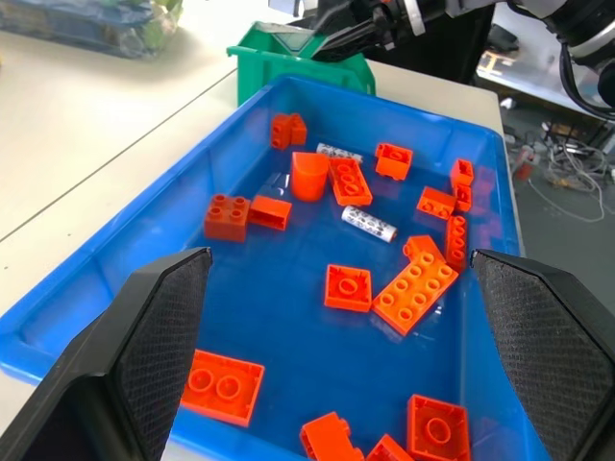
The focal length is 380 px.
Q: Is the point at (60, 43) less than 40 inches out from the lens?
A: Yep.
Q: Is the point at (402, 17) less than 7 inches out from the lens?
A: Nope.
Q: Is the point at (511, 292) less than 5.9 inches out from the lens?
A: Yep.
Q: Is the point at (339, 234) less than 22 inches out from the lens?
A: Yep.
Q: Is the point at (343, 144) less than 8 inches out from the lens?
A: Nope.
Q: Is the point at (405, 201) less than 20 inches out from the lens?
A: Yep.
